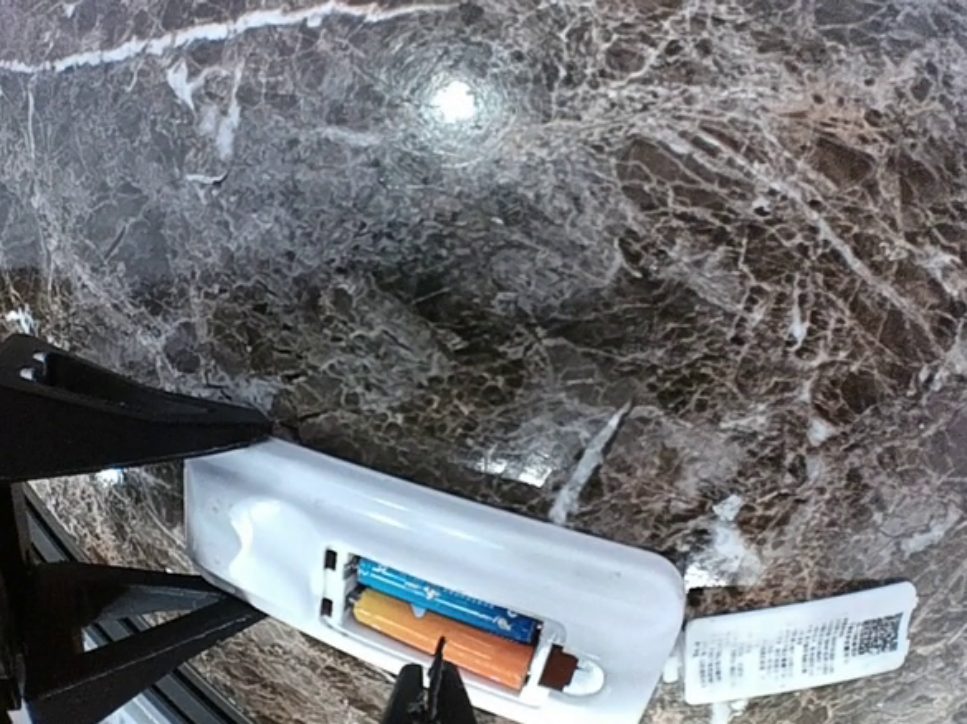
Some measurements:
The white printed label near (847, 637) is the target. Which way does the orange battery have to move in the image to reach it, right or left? right
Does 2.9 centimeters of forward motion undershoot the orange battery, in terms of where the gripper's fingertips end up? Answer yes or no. no
